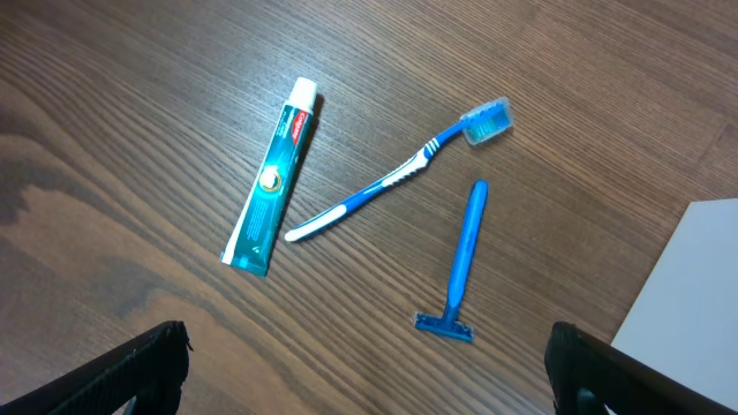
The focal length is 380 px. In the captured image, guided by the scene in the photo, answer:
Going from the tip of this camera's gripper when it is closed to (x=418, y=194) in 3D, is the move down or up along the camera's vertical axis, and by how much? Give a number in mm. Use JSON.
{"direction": "up", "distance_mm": 44}

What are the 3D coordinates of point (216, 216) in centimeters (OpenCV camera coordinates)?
(-11.4, 0.6, 27.9)

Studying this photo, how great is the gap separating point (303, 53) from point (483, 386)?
0.281m

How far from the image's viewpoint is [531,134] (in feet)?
0.913

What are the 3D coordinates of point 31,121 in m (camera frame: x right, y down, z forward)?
(-0.262, -0.067, 0.287)

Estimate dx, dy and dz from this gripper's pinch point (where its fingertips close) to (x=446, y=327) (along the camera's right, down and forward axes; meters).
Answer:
(0.055, 0.049, 0.164)

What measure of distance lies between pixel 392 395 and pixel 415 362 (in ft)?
0.096

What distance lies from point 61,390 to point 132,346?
0.016 metres

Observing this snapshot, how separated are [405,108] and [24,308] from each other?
12.68 inches

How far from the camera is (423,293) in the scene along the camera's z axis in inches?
10.73

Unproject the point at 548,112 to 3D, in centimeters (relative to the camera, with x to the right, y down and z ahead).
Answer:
(13.4, -7.2, 27.9)

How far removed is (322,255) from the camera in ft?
0.905

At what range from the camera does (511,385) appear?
26.7 cm

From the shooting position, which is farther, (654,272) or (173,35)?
(173,35)

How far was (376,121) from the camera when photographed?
28.2cm

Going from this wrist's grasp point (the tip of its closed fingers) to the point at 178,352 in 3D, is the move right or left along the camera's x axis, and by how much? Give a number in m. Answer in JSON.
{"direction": "left", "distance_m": 0.046}

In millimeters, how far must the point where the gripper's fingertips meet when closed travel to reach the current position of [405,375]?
196

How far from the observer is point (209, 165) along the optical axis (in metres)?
0.281

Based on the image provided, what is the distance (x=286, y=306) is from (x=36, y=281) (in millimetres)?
191

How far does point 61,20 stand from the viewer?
0.292m

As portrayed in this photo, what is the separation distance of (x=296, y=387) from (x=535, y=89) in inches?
11.15

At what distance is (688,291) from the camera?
230mm

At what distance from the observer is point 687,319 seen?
0.219 metres

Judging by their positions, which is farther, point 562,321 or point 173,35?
point 173,35
